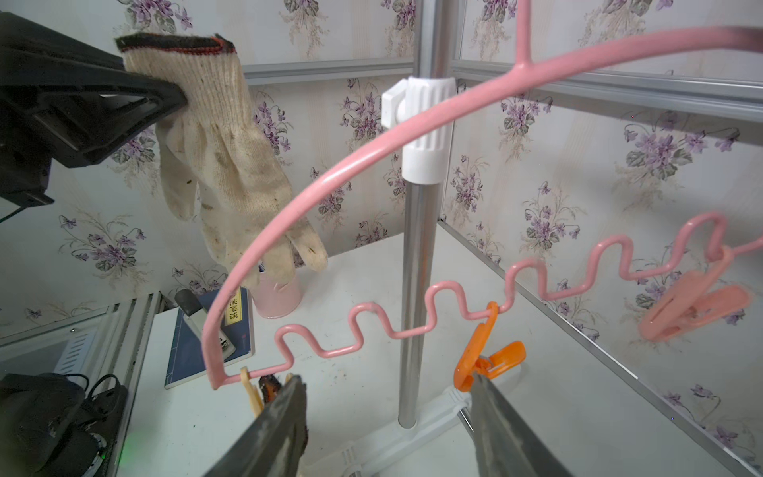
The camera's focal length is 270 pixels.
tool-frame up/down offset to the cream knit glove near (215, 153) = up: 5 centimeters
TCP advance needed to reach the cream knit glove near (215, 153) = 15 centimeters
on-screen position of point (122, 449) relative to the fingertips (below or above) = below
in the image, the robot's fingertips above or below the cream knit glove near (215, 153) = below
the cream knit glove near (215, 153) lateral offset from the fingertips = left: 13 centimeters
